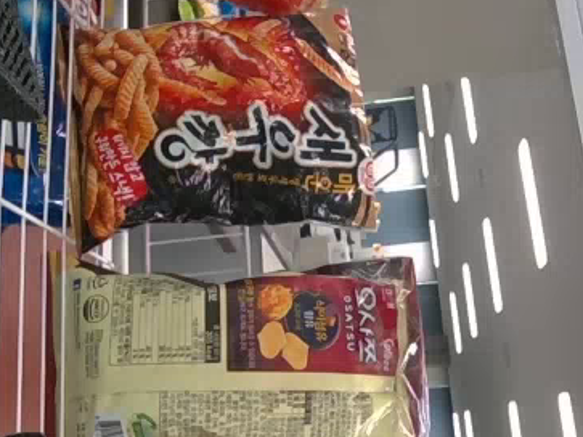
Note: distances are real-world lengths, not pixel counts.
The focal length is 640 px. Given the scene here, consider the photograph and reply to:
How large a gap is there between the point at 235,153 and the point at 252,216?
4.8 cm

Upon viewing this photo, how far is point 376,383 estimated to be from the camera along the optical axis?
39.8cm

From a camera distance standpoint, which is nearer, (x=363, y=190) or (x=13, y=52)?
(x=13, y=52)

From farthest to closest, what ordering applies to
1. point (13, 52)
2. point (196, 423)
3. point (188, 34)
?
point (188, 34) > point (196, 423) > point (13, 52)

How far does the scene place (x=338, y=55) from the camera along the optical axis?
0.458 meters

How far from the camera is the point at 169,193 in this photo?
0.405m

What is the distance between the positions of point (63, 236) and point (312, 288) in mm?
159

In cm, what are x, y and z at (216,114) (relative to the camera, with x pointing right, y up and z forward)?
(-4.9, 6.6, 41.5)

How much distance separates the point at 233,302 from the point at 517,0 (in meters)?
2.071

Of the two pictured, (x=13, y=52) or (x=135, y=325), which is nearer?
(x=13, y=52)

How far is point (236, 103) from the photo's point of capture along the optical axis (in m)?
0.420

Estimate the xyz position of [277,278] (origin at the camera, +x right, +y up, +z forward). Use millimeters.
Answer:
(-9, -38, 395)

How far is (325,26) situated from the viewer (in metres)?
0.463

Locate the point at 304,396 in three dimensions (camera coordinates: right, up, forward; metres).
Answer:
(0.008, -0.107, 0.373)

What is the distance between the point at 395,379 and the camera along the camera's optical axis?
16.01 inches

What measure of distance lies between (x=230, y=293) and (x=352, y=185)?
0.381ft

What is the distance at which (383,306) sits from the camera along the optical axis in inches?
16.33

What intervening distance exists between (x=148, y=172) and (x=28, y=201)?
98 millimetres

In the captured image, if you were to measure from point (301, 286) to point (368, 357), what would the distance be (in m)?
0.063

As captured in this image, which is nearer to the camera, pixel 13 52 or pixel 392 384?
pixel 13 52

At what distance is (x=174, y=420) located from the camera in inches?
13.78

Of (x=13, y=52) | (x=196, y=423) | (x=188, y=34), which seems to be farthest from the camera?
(x=188, y=34)

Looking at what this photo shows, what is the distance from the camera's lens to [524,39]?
2323 millimetres
